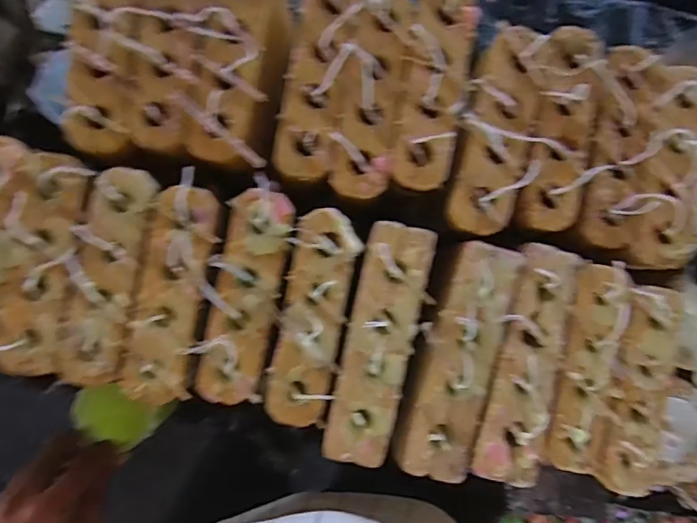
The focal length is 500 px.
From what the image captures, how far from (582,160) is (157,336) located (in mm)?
351

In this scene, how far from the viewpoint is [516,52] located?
0.375 metres

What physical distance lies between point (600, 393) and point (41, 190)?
1.464 feet

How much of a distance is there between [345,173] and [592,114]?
0.201 m

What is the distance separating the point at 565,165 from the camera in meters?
0.379

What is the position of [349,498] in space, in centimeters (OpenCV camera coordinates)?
(0.3, 25.7, 54.0)

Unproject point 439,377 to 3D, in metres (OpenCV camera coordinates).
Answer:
(0.070, 0.088, 0.374)

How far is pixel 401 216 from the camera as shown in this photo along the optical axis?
44.3cm

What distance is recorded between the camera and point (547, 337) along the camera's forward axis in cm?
37.0

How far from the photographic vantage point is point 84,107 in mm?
379

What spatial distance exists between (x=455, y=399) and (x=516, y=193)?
0.165 m

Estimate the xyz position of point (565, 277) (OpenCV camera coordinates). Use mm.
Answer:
(171, 12, 377)

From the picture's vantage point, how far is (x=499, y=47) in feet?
1.249

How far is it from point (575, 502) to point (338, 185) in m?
0.549

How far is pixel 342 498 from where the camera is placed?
1.766 ft

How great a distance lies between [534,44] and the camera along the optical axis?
37.4 centimetres

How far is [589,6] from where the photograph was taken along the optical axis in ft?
1.894

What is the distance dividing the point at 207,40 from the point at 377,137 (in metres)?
0.150
